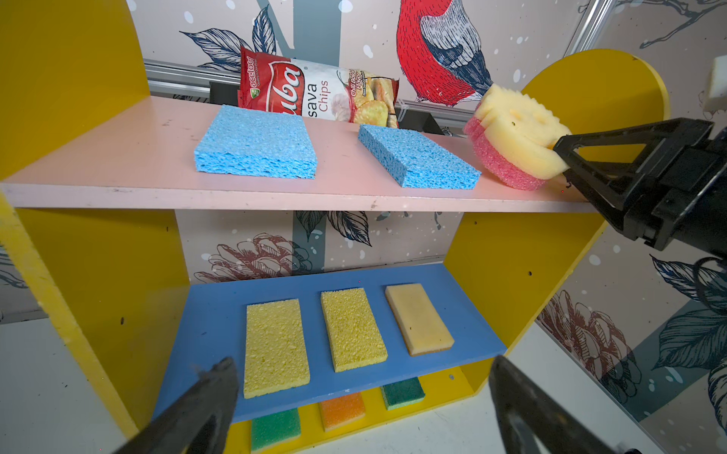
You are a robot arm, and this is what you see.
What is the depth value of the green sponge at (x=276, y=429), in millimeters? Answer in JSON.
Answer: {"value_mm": 374}
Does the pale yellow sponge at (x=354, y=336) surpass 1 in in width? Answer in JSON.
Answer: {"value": true}
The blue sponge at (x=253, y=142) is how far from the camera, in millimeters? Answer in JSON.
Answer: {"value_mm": 185}
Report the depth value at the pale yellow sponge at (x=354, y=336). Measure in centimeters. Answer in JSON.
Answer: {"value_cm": 37.3}
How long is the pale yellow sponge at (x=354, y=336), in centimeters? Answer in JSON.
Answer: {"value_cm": 11.9}
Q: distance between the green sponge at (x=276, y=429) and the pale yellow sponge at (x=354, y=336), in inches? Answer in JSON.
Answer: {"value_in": 6.8}
